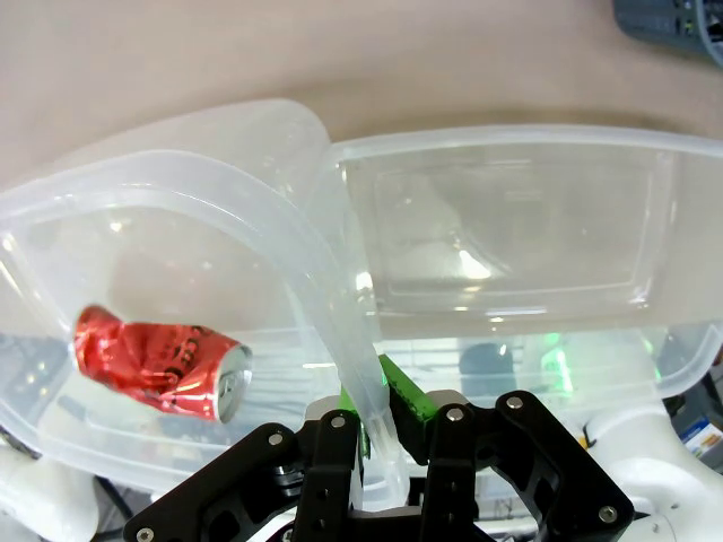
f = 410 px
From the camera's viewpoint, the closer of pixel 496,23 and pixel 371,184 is pixel 496,23.
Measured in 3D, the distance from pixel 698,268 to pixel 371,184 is 32.8 cm.
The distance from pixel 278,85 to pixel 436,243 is 17.8 cm.
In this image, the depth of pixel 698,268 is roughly 30.4 cm.
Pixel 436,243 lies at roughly 33.3 cm from the camera.
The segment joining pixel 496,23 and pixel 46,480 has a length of 73.1 cm.
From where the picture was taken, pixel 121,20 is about 25.4 cm away.
